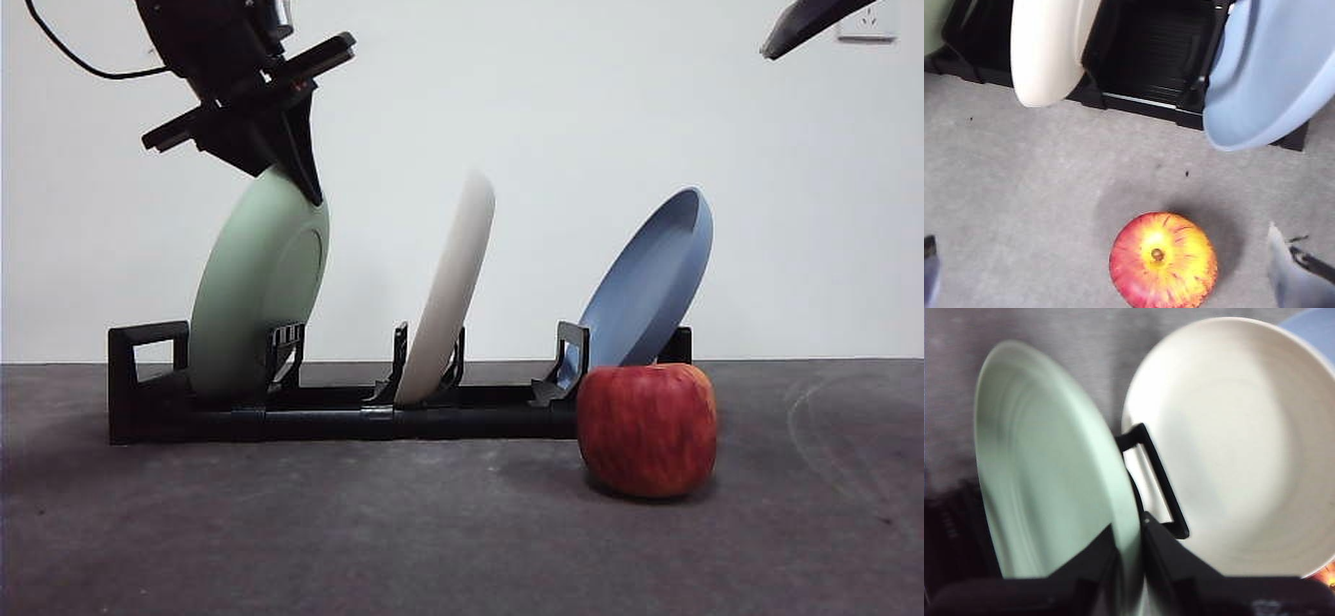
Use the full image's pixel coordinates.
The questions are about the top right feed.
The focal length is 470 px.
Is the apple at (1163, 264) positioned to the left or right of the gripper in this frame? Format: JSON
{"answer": "right"}

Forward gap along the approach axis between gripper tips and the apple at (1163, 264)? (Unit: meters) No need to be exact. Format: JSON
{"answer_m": 0.15}

